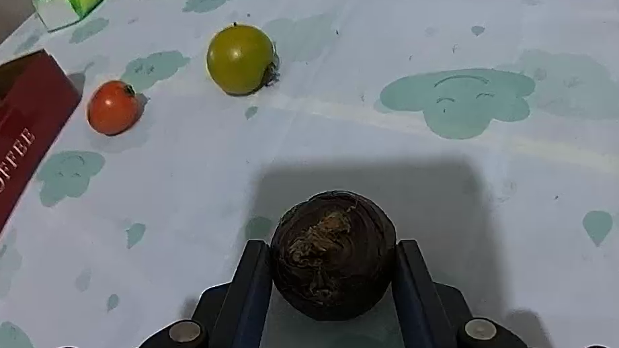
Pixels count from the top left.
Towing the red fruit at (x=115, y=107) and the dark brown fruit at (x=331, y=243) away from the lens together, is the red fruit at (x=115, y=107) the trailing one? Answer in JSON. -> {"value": "no"}
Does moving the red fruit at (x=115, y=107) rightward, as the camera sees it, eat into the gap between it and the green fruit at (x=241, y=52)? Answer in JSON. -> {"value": "yes"}
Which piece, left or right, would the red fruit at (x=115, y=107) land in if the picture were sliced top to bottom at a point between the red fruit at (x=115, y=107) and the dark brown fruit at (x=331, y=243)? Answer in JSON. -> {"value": "left"}
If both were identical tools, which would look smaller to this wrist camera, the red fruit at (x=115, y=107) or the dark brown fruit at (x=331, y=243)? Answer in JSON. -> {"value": "the red fruit"}
